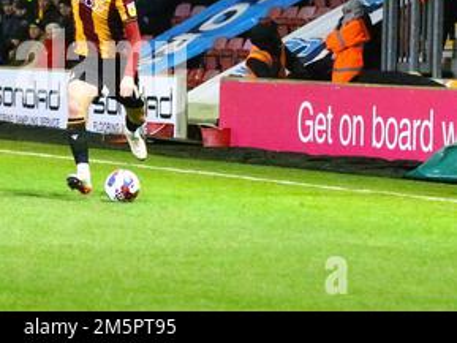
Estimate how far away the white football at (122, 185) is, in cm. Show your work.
Endpoints: (104, 186), (141, 186)
Physical span: about 30.3 cm
Span in the image = 141 - 104 = 37 px
Focal length: about 1820 px
Distance = focal length * physical span / span in the image = 1820 * 30.3 / 37 = 1490.4 cm
